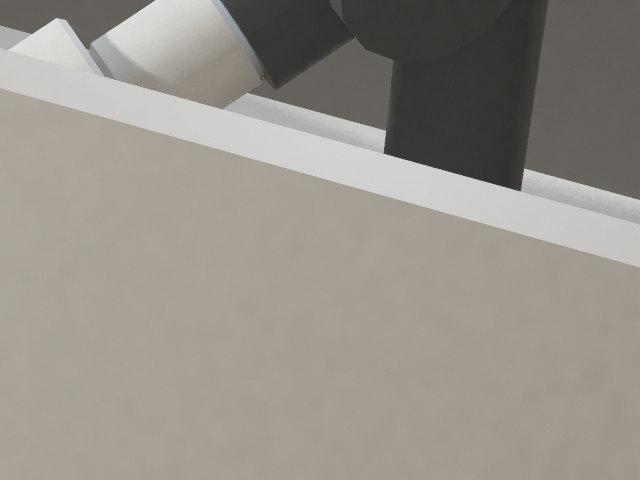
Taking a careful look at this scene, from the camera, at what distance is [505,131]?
920 millimetres

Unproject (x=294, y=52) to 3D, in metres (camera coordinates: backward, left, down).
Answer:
(-0.863, 0.009, -0.069)

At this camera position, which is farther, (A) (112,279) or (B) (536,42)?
(B) (536,42)

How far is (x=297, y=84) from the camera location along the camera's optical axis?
3442mm

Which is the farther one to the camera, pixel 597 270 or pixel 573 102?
pixel 573 102

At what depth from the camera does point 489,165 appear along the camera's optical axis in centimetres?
92.5

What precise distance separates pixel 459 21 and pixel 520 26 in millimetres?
34

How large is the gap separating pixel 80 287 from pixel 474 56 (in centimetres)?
27.0

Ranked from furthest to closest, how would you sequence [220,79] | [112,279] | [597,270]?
[220,79] → [112,279] → [597,270]

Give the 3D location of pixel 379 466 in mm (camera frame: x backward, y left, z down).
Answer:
(-666, -17, 64)

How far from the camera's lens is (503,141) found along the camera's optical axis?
92.2 cm

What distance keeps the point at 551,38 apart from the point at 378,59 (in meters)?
0.293

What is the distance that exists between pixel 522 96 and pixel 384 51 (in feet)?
0.252

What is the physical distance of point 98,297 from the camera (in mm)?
672

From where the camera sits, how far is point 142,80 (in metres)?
0.855

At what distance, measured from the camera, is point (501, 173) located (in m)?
0.931

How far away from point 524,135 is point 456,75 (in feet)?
0.157

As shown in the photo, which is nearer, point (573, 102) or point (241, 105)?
point (241, 105)

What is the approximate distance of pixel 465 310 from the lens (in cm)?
62.9

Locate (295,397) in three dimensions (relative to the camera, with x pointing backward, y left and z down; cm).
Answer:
(-66.5, 0.7, 4.4)

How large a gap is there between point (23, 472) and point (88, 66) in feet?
0.597

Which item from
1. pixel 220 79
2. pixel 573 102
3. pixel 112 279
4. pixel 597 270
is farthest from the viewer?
pixel 573 102

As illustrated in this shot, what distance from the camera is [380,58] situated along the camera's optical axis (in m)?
3.531
